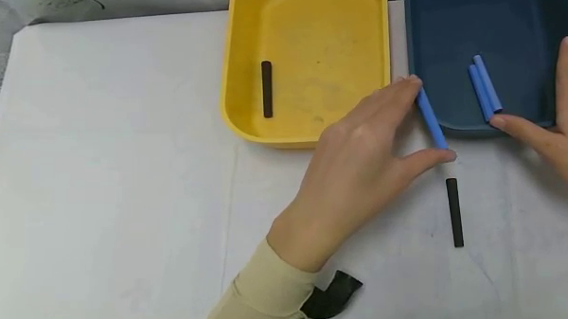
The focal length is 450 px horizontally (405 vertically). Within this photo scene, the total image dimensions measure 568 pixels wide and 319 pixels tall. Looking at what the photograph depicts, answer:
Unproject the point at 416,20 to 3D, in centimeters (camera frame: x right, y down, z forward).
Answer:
(14.3, -17.0, 46.8)

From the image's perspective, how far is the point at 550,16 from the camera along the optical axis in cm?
43.6

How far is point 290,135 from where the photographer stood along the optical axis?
485mm

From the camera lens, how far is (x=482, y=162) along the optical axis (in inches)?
16.66

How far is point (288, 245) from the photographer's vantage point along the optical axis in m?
0.337

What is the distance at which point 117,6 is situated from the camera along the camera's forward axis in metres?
0.652

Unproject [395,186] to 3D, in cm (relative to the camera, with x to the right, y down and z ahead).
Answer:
(8.5, 2.4, 33.9)

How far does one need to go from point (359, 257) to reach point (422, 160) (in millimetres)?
135

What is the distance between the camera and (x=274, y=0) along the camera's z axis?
1.696ft

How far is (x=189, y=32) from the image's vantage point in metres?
0.617

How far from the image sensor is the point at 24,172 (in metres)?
0.536

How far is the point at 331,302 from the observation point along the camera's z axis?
38.0 cm

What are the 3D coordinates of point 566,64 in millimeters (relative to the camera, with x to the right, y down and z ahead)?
(243, -91, 345)

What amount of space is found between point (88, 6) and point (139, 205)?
1.081ft

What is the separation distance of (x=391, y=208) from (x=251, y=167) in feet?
0.519
